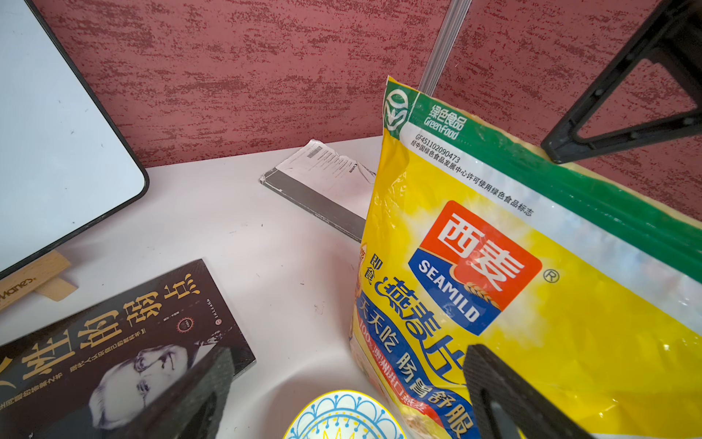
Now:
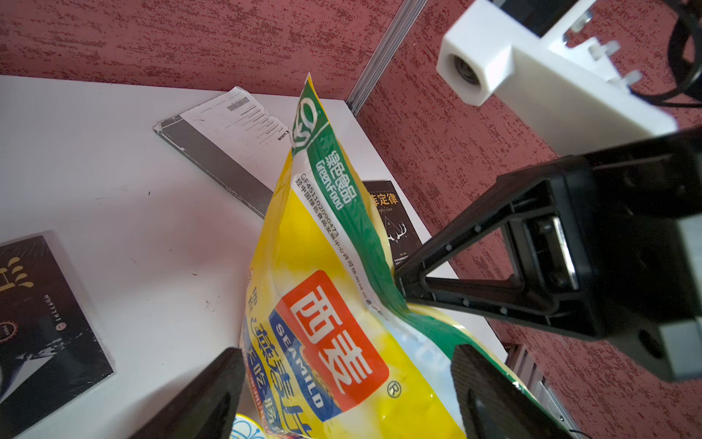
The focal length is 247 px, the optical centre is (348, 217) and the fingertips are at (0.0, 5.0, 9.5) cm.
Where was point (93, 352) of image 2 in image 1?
[240, 342]
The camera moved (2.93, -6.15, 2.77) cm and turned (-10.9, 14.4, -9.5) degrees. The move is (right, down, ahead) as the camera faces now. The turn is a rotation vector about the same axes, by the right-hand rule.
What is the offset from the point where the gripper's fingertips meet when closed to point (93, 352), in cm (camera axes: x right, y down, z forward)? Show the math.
In image 1: (240, 342)
Lens distortion: small
Without the rotation = (240, 342) rotated by (10.9, -14.4, 9.5) degrees = (149, 277)
Disparity in y = 277 − 352 = -75 px
Pixels from centre = 277 − 217 = 60 px
Depth = (focal length × move down − pixels from centre × move ahead) / disparity = (247 × (-6.15) − 60 × 2.77) / (-75) = (-1519.05 − 166.2) / (-75) = -1685.25 / (-75) = 22.5 cm
Right of the camera ≈ -23.4 cm
Down from the camera ≈ 11.6 cm
Offset = (right, down, depth) − fingertips = (-23.4, 11.6, 22.5) − (0.0, 5.0, 9.5) = (-23.4, 6.6, 13.0) cm
Between the fingers? no
